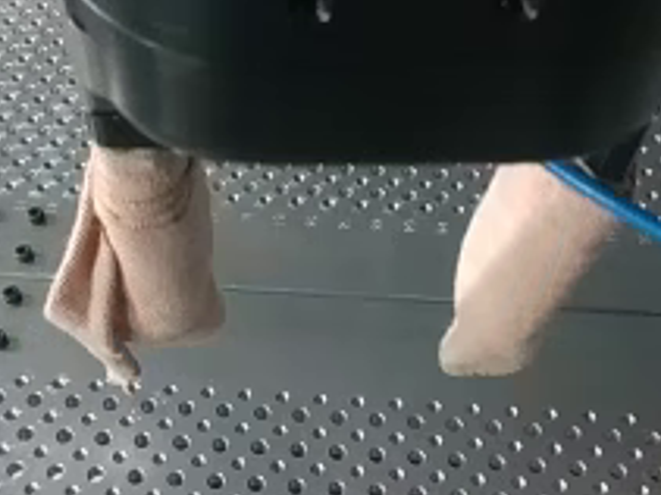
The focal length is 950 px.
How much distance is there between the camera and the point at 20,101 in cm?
64.4

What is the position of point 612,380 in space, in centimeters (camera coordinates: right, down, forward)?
(15.2, 7.2, 52.1)

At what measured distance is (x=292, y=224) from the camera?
58.4 centimetres

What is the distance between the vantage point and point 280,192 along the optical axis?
601 mm

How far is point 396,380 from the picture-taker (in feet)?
1.69

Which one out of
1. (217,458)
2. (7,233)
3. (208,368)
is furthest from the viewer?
(7,233)

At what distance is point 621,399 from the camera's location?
514 mm

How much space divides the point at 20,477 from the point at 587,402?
0.970ft

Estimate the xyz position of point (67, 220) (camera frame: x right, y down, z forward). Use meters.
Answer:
(-0.162, -0.016, 0.578)

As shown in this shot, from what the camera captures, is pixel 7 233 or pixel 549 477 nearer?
pixel 549 477

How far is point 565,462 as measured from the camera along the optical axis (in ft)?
1.61

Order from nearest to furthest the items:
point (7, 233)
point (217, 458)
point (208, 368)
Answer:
1. point (217, 458)
2. point (208, 368)
3. point (7, 233)

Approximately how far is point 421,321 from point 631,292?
0.12 metres

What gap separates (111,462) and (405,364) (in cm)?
16.4

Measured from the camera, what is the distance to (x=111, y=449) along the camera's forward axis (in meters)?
0.48

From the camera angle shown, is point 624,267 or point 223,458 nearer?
point 223,458

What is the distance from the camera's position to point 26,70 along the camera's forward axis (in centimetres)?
66.5

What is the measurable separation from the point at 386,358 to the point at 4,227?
0.808ft

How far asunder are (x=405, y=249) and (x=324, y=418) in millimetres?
127

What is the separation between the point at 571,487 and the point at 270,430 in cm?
15.3

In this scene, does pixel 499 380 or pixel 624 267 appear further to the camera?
pixel 624 267

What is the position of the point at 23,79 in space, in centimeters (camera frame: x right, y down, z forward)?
(-21.5, -11.7, 65.8)

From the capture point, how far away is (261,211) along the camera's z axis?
1.933 feet
